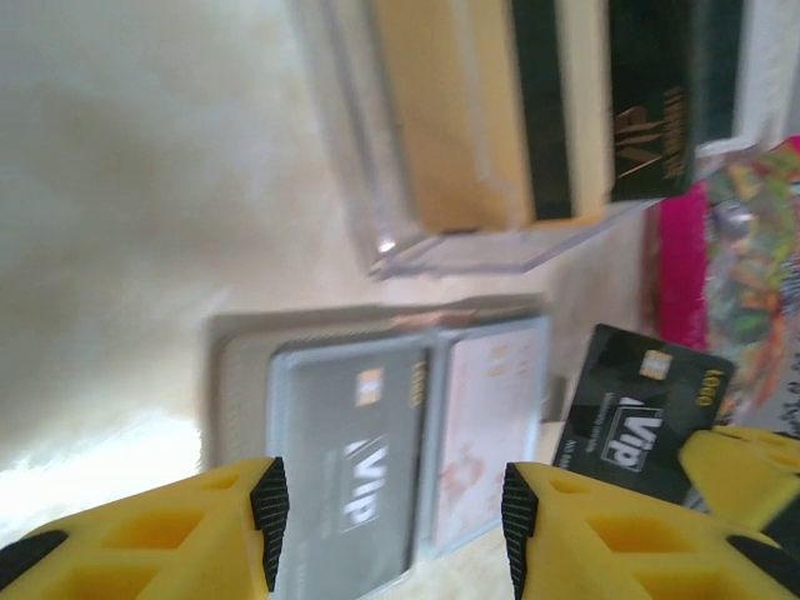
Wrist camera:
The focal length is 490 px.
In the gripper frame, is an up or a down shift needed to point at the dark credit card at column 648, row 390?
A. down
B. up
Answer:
A. down
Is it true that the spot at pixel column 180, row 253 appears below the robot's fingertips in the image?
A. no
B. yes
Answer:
A. no
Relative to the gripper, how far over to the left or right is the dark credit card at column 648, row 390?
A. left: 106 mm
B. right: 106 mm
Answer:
B. right: 106 mm
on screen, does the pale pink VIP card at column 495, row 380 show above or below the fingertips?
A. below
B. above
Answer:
B. above
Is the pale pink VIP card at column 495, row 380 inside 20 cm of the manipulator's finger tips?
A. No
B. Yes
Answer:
B. Yes
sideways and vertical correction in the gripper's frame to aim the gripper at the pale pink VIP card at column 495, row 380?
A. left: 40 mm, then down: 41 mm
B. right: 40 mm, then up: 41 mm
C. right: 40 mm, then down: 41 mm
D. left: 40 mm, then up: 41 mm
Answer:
C. right: 40 mm, then down: 41 mm
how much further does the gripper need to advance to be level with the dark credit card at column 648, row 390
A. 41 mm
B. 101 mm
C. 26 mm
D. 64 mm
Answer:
B. 101 mm
